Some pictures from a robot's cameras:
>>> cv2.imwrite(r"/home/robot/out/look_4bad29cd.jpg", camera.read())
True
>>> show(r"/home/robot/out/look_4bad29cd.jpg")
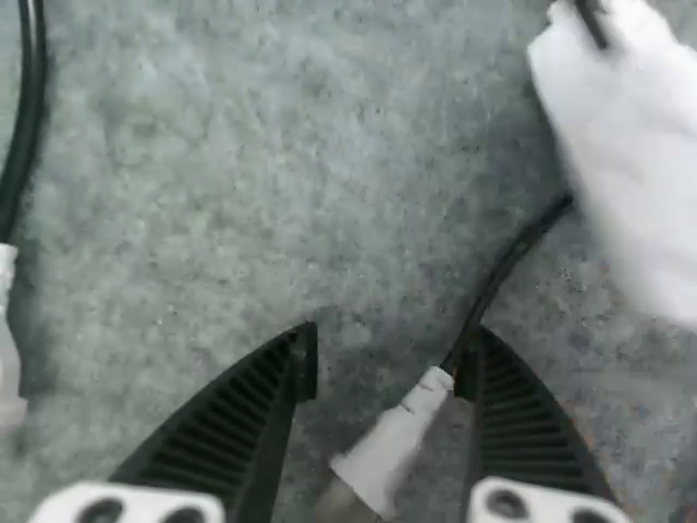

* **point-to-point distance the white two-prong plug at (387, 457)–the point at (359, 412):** 0.02 metres.
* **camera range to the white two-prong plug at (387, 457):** 0.12 metres.
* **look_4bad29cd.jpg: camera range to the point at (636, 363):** 0.16 metres.
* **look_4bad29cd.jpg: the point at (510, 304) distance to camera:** 0.15 metres.
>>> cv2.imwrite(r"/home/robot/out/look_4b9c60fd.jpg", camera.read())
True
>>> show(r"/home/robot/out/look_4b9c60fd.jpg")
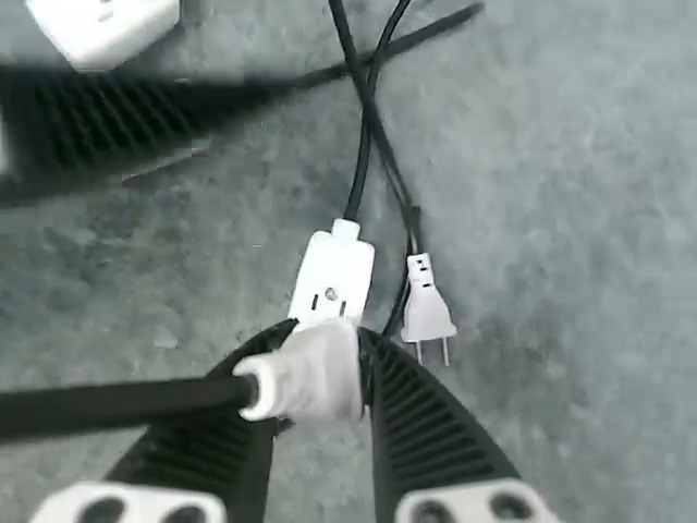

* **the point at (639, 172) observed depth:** 0.25 metres.
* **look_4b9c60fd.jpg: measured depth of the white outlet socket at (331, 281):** 0.20 metres.
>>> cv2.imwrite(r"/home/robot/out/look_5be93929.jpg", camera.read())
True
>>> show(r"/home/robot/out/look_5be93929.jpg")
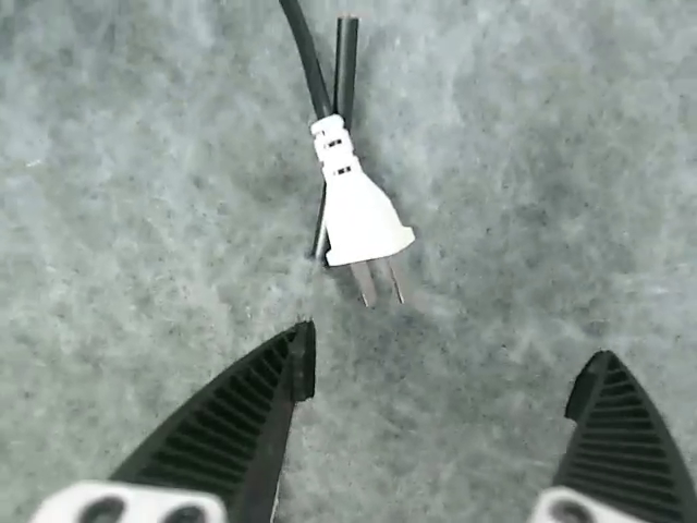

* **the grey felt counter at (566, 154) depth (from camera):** 0.15 metres.
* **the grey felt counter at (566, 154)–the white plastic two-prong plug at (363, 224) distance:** 0.07 metres.
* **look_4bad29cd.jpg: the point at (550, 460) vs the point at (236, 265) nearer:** The point at (550, 460).
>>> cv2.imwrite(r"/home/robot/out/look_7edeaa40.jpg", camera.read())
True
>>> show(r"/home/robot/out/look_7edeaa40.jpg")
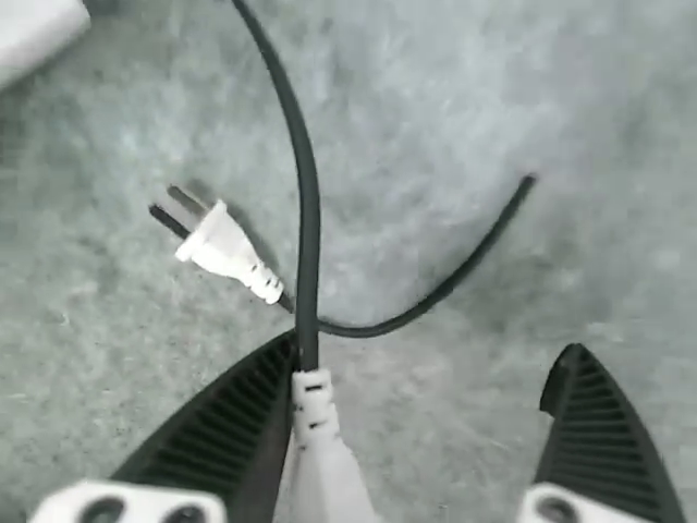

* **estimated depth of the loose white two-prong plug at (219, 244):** 0.17 metres.
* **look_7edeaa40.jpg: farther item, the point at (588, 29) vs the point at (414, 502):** The point at (414, 502).
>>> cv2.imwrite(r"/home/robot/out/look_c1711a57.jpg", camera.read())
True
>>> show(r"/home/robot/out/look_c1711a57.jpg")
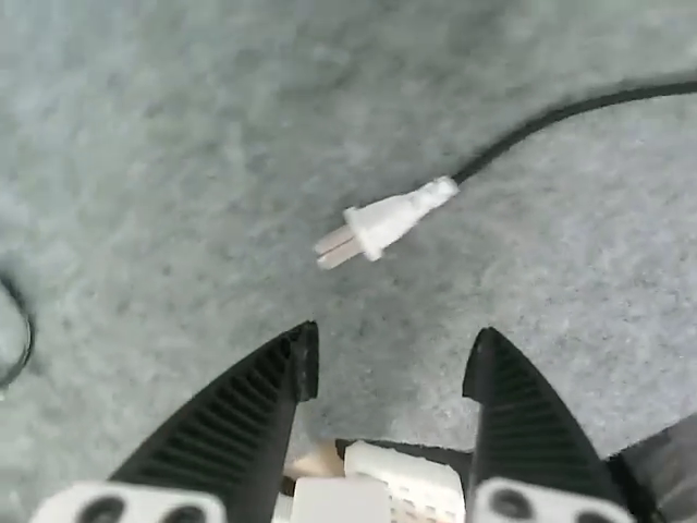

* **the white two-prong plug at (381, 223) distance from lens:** 0.18 metres.
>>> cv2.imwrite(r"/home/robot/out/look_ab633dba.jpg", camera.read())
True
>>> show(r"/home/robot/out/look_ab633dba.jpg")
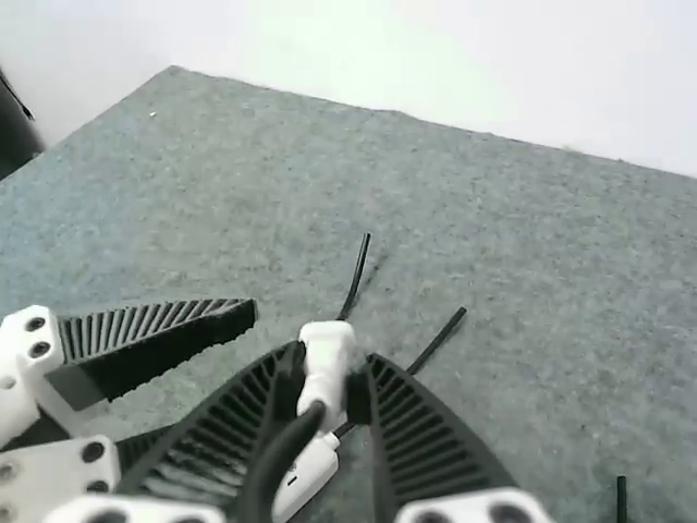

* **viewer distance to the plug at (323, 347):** 0.12 metres.
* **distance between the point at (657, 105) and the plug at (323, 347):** 0.41 metres.
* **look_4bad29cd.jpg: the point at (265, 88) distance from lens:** 0.13 metres.
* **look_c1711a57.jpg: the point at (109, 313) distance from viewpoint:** 0.21 metres.
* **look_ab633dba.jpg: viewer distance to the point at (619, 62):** 0.40 metres.
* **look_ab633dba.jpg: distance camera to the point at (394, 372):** 0.11 metres.
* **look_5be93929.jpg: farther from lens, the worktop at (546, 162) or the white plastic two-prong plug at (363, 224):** The worktop.
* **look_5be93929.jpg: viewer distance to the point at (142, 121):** 0.13 metres.
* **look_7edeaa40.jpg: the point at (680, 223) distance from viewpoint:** 0.19 metres.
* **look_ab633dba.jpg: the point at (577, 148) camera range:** 0.47 metres.
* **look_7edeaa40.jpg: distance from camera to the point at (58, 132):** 0.16 metres.
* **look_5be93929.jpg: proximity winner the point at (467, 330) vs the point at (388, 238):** The point at (388, 238).
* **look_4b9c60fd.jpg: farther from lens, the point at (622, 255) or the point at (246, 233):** The point at (622, 255).
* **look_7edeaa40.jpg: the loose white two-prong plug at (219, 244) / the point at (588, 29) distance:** 0.15 metres.
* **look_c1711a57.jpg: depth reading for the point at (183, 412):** 0.09 metres.
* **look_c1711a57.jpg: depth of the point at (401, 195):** 0.18 metres.
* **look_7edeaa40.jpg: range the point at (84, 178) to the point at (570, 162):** 0.17 metres.
